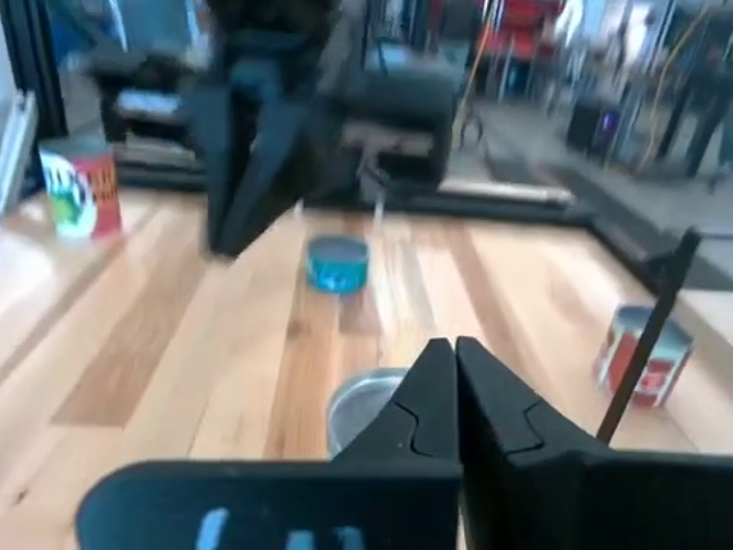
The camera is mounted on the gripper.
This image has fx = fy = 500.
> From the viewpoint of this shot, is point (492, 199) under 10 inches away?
no
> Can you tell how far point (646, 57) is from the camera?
about 142.9 inches
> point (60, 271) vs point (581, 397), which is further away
point (60, 271)
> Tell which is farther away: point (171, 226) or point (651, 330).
point (171, 226)
